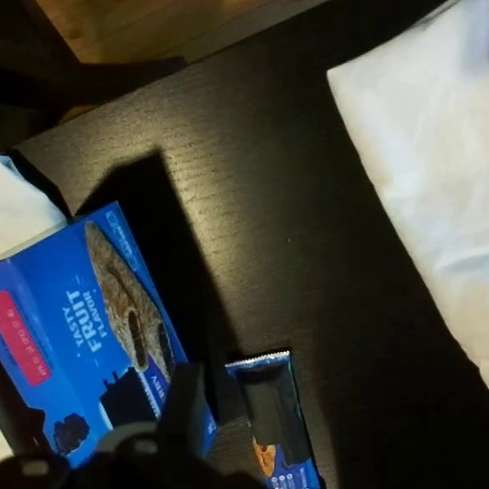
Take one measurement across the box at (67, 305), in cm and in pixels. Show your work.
Actual size ≈ 11.7 cm
Endpoints: (35, 242), (126, 423)
Size in pixels = √((126 - 35)² + (423 - 242)²) = 203 px
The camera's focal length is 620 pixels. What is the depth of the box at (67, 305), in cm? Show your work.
Depth = focal length × actual size / size in pixels = 620 × 11.7 / 203 = 35.7 cm
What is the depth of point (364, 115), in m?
0.39
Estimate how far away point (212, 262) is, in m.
0.46
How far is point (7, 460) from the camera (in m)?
0.11
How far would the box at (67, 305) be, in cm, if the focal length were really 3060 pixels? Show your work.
Depth = focal length × actual size / size in pixels = 3060 × 11.7 / 203 = 176.4 cm
